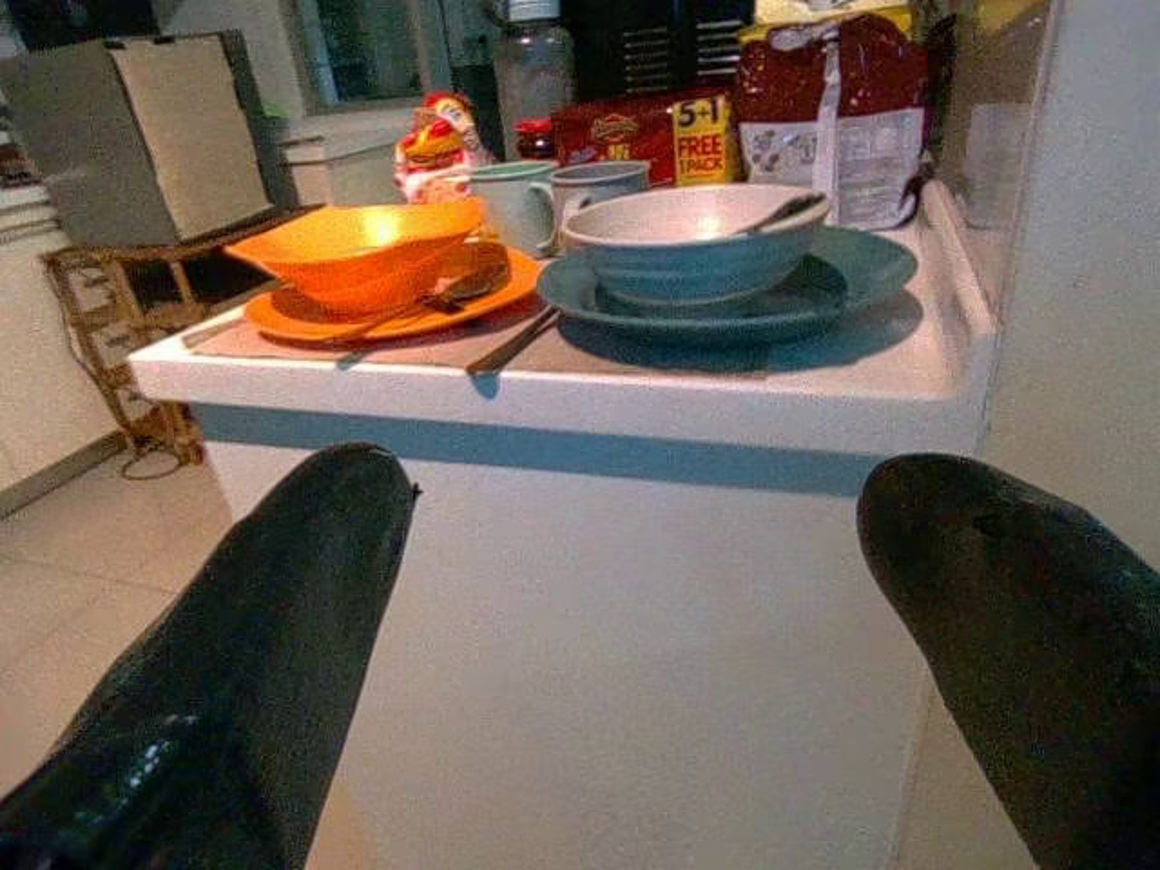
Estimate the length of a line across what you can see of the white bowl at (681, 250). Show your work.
Actual size ≈ 12.3 cm
Endpoints: (587, 259), (812, 239)
Size in pixels = sqrt((812 - 587)^2 + (259 - 239)^2) = 226 px
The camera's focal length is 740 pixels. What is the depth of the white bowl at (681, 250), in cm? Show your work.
Distance = focal length * actual size / size in pixels = 740 * 12.3 / 226 = 40.3 cm
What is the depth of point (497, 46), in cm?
79.6
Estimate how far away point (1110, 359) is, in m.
0.311
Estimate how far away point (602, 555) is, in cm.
47.6
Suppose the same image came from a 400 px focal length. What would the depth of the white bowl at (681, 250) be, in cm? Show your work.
Distance = focal length * actual size / size in pixels = 400 * 12.3 / 226 = 21.8 cm
